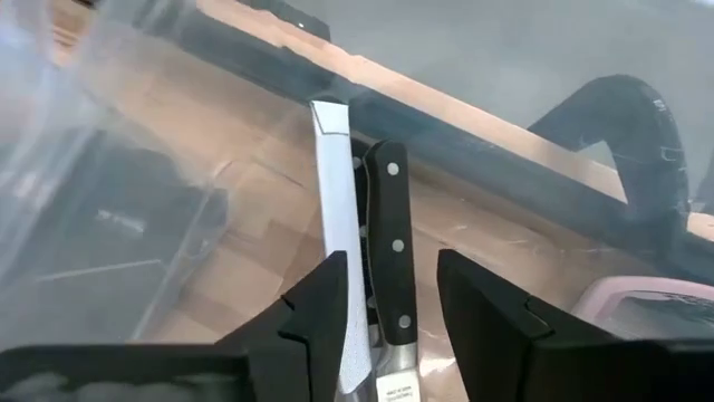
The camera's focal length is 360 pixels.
* **gripper tip distance to the bare blade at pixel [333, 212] (centimeters):** 5.0
* **the black-handled knife along-axis offset from the jaw tips (centimeters):** 5.8
